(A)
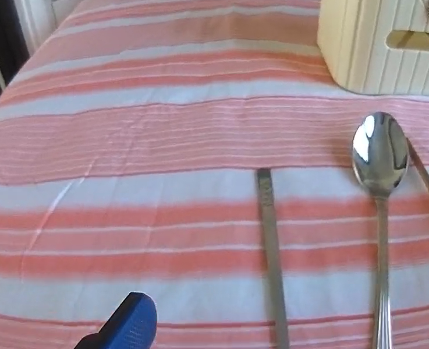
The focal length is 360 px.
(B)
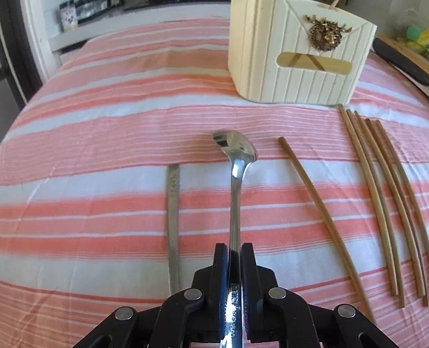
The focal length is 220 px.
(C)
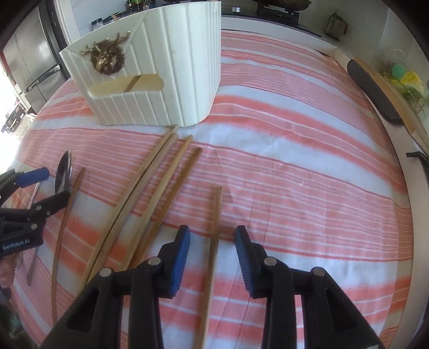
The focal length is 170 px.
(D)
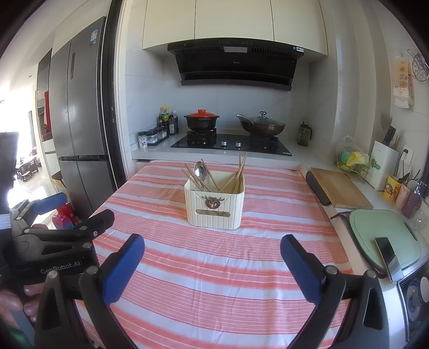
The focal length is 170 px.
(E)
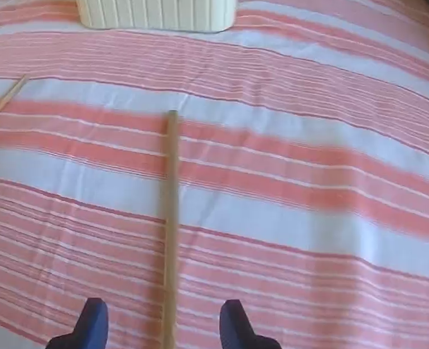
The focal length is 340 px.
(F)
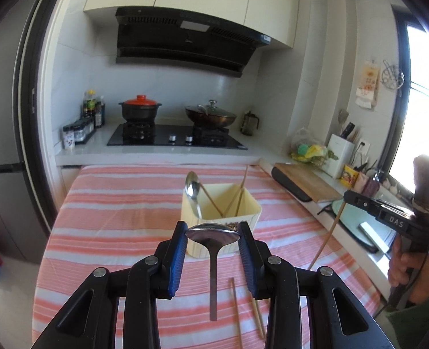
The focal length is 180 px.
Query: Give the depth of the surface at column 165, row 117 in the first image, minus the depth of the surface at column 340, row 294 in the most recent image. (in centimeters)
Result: 24.8
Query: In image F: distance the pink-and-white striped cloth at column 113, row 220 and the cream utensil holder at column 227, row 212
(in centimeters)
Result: 31.3
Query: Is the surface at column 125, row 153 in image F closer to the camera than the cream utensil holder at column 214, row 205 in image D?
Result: No
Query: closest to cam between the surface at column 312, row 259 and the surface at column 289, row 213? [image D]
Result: surface at column 312, row 259
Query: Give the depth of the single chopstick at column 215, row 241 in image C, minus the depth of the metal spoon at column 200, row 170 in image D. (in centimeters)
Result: -40.3
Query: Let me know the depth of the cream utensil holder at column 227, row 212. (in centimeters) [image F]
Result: 45.1
